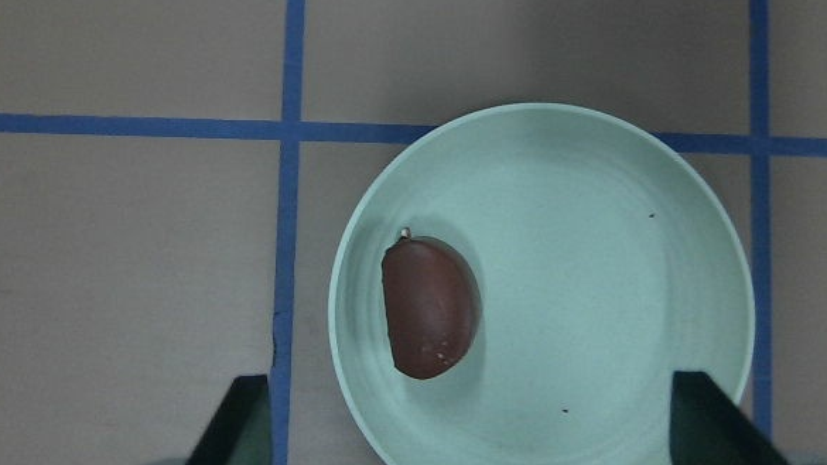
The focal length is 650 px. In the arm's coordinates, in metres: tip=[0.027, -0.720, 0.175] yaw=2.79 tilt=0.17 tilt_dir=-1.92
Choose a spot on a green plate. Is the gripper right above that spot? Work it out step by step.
Green plate: at (601, 249)
Going straight down, the gripper lands at: (444, 302)
Offset right in the image ≈ 0.080 m
Offset up in the image ≈ 0.019 m
Image right, in the arm's axes = (cos(yaw), sin(yaw)) = (cos(2.79), sin(2.79)) = (-0.939, 0.344)
Image up, in the arm's axes = (-sin(yaw), cos(yaw)) = (-0.344, -0.939)
Move = offset right × image right + offset up × image up = 0.080 × (-0.939, 0.344) + 0.019 × (-0.344, -0.939) = (-0.082, 0.010) m
Target = tip + move = (0.027, -0.720) + (-0.082, 0.010) = (-0.055, -0.710) m
Distance to move = √((-0.082)² + 0.010²) = 0.083 m
Lined up (within 0.02 m)? 0.083 ≥ 0.02, so no
